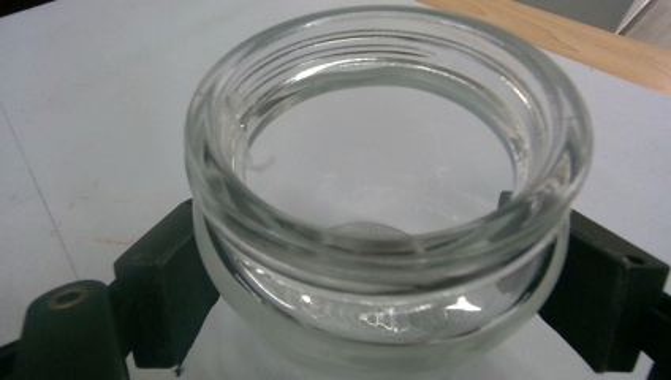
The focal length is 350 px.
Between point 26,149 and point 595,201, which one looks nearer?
point 595,201

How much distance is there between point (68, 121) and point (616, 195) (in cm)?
30.5

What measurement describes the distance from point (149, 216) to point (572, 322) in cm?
16.9

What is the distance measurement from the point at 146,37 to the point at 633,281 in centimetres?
32.5

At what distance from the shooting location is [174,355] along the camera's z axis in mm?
68

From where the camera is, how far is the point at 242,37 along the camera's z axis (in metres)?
0.267

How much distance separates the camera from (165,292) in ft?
0.214

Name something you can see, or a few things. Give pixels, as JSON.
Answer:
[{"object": "jar", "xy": [388, 197]}]

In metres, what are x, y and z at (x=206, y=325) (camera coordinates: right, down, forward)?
(-0.050, 0.052, 0.132)

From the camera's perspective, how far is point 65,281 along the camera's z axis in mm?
146

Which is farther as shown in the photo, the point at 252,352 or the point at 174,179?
the point at 174,179

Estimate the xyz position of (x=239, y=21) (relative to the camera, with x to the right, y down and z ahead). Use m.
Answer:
(-0.079, -0.139, 0.283)

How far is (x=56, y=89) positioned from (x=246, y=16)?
14.9cm

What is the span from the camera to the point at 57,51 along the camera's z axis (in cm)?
26.3

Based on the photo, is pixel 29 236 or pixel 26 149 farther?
pixel 26 149

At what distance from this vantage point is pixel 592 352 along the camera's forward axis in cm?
7.2

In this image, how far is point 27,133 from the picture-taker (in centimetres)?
20.6

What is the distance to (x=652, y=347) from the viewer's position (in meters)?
0.064
